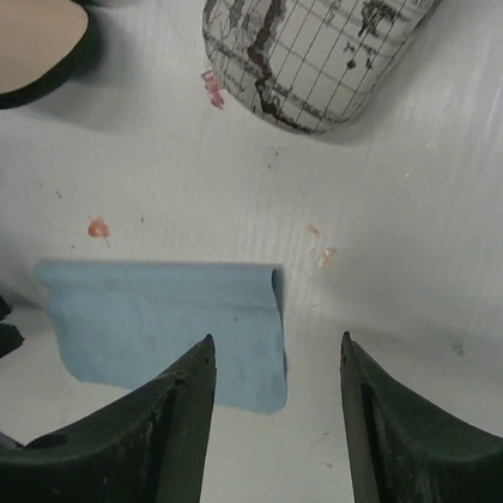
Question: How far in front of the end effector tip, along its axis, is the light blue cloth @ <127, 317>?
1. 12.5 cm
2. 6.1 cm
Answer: 2. 6.1 cm

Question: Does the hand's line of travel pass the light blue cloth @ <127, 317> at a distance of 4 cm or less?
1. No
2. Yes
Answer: 1. No

